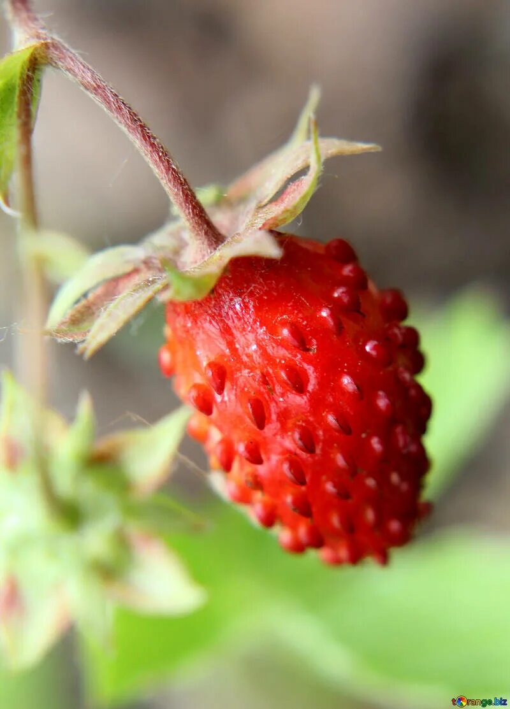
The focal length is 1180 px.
(1) Camera-to-point at (156, 263) range? Measure in inches. A rough figure will do. Answer in JSON.
Solution: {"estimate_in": 2}
(2) Measure how far the point at (249, 596) and the hairy stem at (33, 286) are from each other. Measure in inches. A rough figure will do. Answer in JSON.
Solution: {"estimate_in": 1}
(3) In terms of depth, which comes first from the camera: the wild strawberry or the point at (249, 596)? Answer in JSON.
Solution: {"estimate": "wild strawberry"}
(4) Can you tell how far the point at (39, 585) is from the camera? Measure in inches. A rough figure will do. Answer in JSON.
Solution: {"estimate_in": 2}
(5) How far is the hairy stem at (33, 286) from me, looking through this camera? Measure in inches. A rough figure will do. Answer in JSON.
Solution: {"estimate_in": 2}
